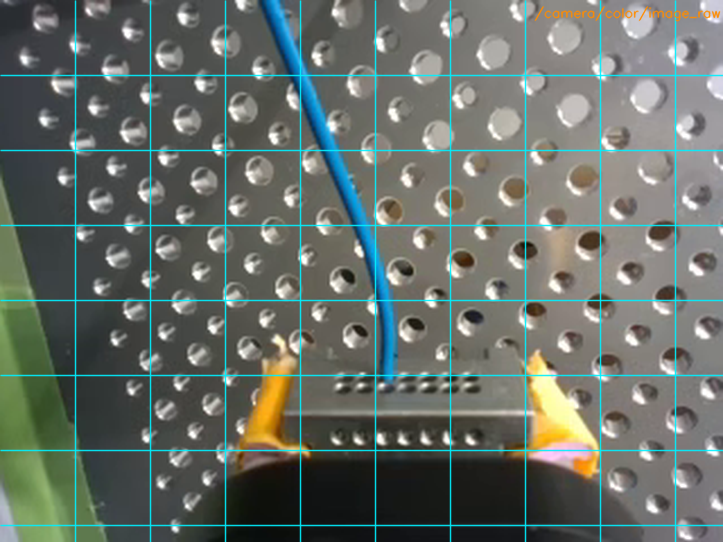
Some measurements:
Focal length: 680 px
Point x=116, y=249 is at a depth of 24.7 cm.
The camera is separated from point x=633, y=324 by 20.6 cm.
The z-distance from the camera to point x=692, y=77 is 18.5 cm.
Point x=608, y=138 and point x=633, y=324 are 5.7 cm apart.
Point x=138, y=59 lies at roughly 22.5 cm from the camera.
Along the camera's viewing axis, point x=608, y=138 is 19.7 cm out.
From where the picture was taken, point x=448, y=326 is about 22.2 cm away.
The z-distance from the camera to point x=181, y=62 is 22.1 cm.
